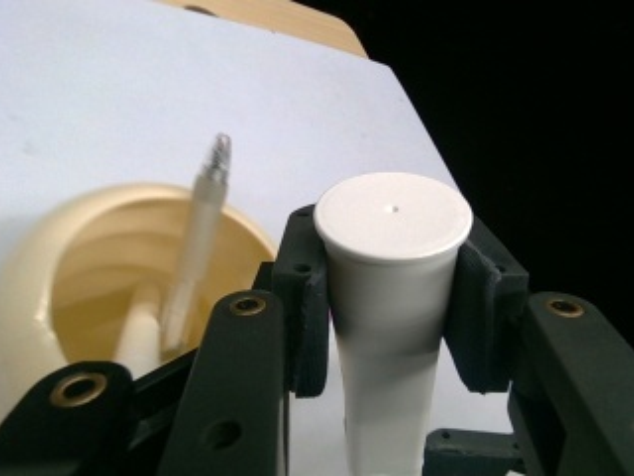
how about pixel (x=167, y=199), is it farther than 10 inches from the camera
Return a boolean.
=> false
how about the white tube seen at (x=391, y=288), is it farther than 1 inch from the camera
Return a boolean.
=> true
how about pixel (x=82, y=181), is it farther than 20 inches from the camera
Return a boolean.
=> false
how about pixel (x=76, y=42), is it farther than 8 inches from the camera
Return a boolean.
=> true
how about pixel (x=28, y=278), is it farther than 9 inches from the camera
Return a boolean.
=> false
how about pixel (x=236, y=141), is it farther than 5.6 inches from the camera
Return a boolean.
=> true
